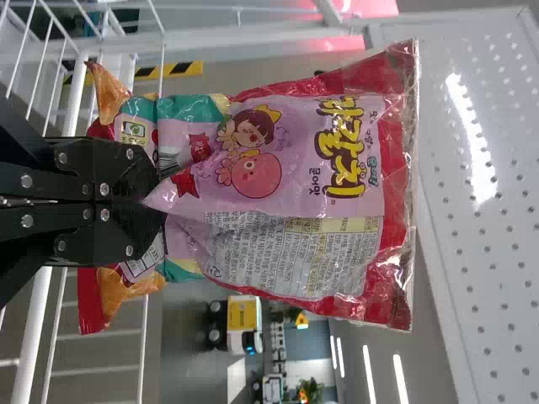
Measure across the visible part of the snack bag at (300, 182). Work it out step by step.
Actual size: about 13.4 cm
Endpoints: (166, 179), (411, 185)
Size in the image = sqrt((411 - 166)^2 + (185 - 179)^2) = 245 px
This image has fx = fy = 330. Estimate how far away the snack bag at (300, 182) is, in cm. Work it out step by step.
Depth = focal length * actual size / size in the image = 330 * 13.4 / 245 = 18.0 cm
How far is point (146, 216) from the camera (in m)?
0.167
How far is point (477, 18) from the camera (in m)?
0.389
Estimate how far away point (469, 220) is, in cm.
30.1
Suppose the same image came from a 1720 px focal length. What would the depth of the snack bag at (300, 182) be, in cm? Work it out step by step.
Depth = focal length * actual size / size in the image = 1720 * 13.4 / 245 = 94.1 cm
